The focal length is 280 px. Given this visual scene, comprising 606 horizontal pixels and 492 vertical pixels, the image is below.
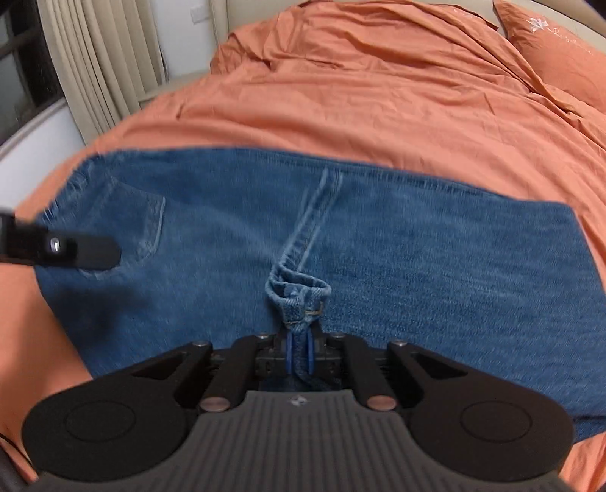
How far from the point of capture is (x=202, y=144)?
13.78 inches

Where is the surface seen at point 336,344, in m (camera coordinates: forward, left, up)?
(0.098, -0.012, -0.033)

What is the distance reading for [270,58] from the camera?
628 millimetres

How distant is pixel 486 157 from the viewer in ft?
0.90

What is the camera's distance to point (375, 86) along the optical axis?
1.425 feet

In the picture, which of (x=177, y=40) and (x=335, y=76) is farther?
(x=177, y=40)

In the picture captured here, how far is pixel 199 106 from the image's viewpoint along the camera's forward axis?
44.8cm

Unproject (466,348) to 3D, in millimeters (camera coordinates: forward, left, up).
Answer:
(148, -102, -59)

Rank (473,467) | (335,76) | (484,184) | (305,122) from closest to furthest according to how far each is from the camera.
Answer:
(473,467) → (484,184) → (305,122) → (335,76)

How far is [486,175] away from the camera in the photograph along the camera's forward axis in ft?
0.83

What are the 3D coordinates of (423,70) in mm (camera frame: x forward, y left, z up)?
(501, -276, 420)

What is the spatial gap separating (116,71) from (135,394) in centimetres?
148.4

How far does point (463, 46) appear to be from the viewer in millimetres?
471

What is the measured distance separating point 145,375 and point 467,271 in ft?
0.65

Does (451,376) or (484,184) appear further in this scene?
(484,184)

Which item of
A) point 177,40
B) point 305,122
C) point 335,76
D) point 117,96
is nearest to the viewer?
point 305,122

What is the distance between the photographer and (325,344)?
101 millimetres

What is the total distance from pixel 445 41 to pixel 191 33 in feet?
4.13

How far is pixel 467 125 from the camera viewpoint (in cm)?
32.8

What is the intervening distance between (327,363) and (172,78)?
170.1 cm

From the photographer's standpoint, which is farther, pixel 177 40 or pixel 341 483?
pixel 177 40

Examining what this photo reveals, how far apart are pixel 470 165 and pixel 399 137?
3.67 inches

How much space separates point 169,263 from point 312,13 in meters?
0.80
